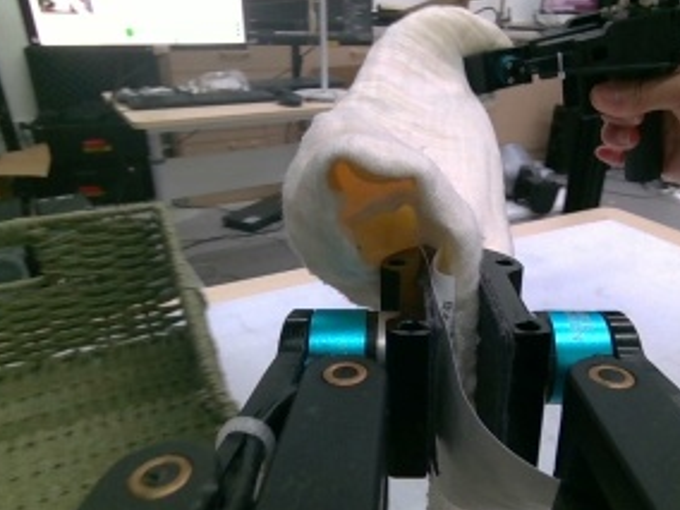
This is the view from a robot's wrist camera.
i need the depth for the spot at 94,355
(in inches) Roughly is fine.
About 17 inches.
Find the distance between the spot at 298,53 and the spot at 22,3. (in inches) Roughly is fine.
About 35 inches.
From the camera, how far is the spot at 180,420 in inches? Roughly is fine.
About 14 inches.
